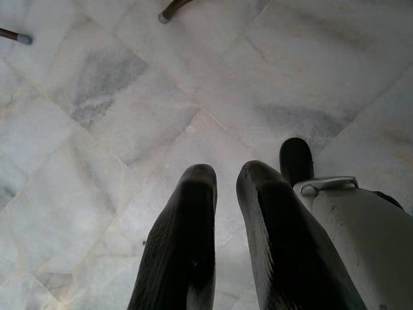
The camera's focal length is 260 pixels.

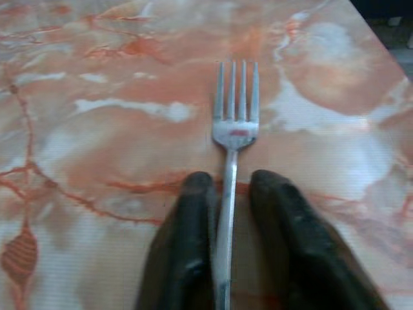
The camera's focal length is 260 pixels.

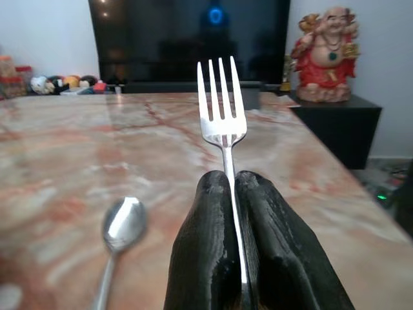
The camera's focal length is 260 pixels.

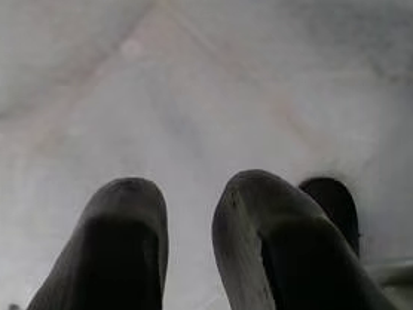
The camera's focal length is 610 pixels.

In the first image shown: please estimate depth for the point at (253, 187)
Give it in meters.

0.077

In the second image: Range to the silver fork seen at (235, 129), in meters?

0.124

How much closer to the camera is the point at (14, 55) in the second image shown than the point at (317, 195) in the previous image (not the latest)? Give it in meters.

0.090

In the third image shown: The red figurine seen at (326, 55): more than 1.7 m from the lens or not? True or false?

false

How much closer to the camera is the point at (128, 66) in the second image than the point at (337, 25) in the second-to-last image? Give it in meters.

0.950

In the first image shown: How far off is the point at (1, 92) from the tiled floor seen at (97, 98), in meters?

0.331

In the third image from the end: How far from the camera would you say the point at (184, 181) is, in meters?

0.106

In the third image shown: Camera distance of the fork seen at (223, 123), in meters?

0.132

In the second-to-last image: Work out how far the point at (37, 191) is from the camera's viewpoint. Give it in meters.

0.312

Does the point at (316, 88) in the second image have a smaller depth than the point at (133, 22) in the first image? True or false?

true

